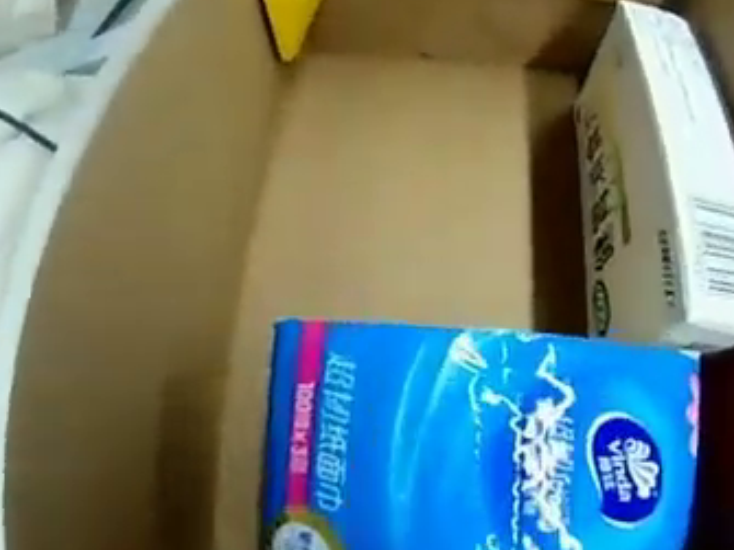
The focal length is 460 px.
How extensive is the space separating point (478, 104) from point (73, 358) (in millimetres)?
169

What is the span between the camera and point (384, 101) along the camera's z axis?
0.604 feet

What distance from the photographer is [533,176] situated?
0.166 metres

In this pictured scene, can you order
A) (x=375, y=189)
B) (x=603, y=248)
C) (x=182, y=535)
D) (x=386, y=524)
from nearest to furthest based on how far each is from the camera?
(x=386, y=524), (x=182, y=535), (x=603, y=248), (x=375, y=189)

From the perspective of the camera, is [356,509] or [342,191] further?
[342,191]

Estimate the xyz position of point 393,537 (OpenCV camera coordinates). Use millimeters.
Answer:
(3, 44, 70)

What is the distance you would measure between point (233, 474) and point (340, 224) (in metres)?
0.090

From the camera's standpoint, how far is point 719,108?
9.8cm

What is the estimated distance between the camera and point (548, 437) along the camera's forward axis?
7.4cm

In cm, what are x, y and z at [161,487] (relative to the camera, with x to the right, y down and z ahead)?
(-5.5, 5.0, 10.0)

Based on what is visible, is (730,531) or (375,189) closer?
(730,531)

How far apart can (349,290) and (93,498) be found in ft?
0.330

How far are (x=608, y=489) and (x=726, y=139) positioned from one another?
0.098 meters

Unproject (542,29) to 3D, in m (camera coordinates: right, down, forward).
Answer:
(0.065, -0.107, 0.164)

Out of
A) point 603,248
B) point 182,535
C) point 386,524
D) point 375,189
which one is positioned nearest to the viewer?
point 386,524

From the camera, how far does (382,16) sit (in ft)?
0.565

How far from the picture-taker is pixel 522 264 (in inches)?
5.98

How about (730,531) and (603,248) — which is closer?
(730,531)

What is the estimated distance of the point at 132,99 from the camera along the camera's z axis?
0.087 metres

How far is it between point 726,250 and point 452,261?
0.088 meters

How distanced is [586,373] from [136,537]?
4.16 inches

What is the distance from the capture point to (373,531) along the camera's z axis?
71 millimetres

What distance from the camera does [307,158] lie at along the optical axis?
0.175 m
